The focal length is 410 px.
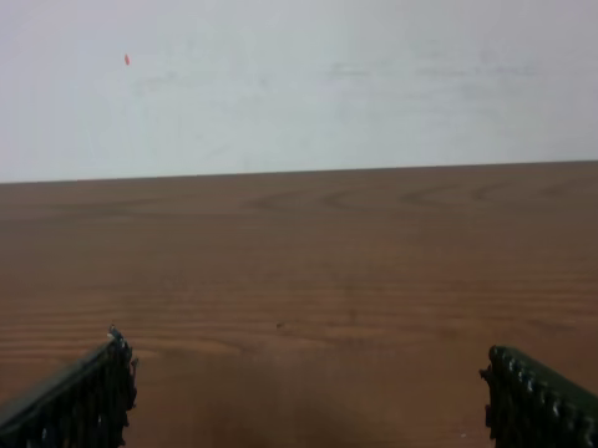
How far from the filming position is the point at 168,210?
0.53 meters

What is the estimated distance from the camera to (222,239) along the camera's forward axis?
0.46 metres

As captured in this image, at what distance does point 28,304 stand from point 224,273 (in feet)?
0.58

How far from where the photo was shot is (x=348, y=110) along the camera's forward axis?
0.59 m

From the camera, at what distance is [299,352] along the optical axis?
317 mm

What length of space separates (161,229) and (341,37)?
342 millimetres

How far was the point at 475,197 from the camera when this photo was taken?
1.750 ft

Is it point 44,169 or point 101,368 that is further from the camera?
point 44,169

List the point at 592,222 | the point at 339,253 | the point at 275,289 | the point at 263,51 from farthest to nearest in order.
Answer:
1. the point at 263,51
2. the point at 592,222
3. the point at 339,253
4. the point at 275,289

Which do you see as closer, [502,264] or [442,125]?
[502,264]

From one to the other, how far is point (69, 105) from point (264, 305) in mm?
422

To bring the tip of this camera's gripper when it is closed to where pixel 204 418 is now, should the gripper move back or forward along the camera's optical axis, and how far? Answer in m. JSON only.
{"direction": "forward", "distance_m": 0.177}

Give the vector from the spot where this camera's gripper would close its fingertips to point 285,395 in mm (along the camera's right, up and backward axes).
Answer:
(-13, -87, -189)

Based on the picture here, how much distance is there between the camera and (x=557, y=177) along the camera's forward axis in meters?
0.58

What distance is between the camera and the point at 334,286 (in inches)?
15.05

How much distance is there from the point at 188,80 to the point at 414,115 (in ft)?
1.06

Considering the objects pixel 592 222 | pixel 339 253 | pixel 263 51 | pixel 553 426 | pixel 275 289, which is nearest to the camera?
pixel 553 426

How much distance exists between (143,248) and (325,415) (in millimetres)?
281

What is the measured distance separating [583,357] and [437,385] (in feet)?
0.40

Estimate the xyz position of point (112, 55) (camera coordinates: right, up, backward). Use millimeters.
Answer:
(-243, 221, -539)

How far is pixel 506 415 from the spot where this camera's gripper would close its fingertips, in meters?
0.04

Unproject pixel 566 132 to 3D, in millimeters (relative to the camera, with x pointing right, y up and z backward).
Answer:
(421, 144, -612)

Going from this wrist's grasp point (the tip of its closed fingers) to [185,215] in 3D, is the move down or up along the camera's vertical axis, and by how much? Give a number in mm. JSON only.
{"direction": "up", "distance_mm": 44}

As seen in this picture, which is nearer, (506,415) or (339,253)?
(506,415)

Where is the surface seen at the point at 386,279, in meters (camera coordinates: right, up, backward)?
(0.086, -0.054, -0.390)

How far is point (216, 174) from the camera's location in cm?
62.0

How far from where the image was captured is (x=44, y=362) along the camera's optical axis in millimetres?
319
